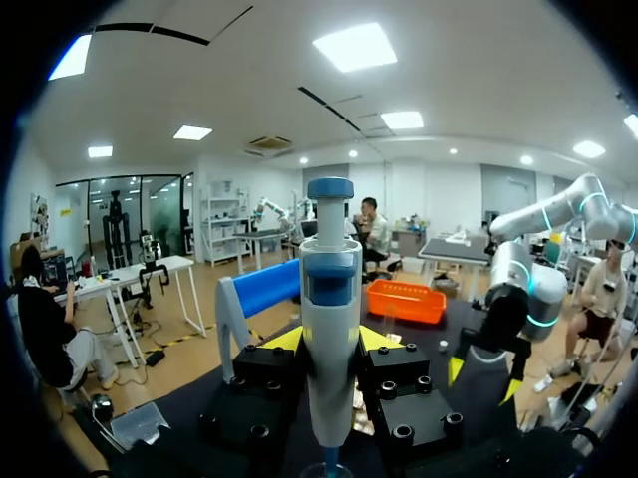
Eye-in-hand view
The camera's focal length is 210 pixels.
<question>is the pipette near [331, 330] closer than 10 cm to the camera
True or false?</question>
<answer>true</answer>
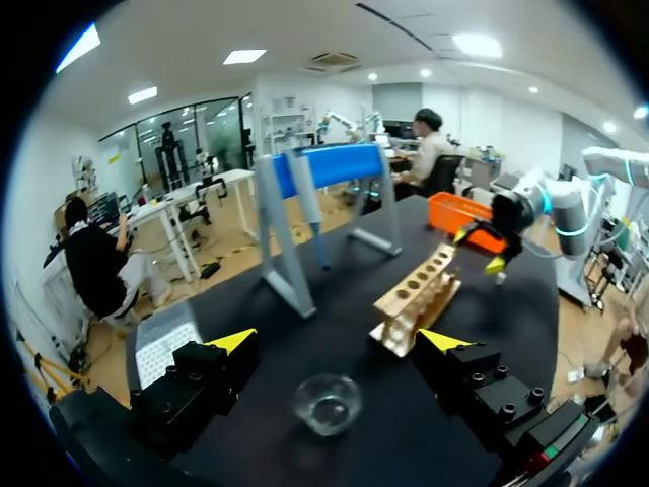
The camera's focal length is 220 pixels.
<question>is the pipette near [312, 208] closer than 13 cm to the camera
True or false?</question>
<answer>false</answer>
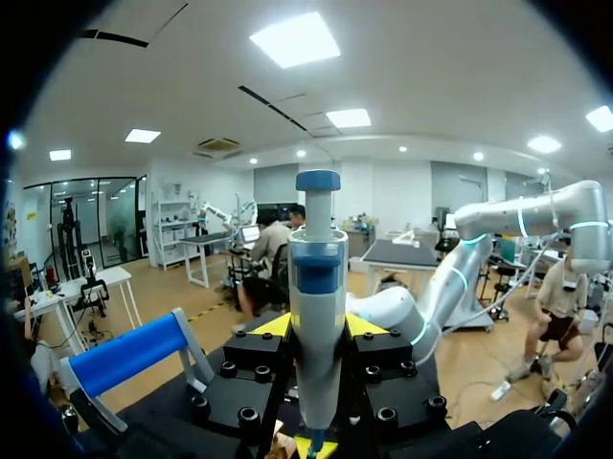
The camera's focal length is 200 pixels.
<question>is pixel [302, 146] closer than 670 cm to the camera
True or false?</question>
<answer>true</answer>
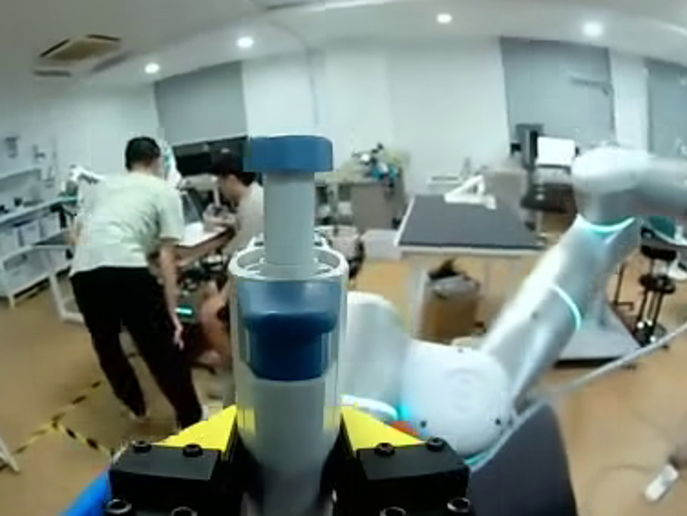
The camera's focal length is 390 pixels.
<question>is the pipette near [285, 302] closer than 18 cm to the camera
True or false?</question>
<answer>true</answer>
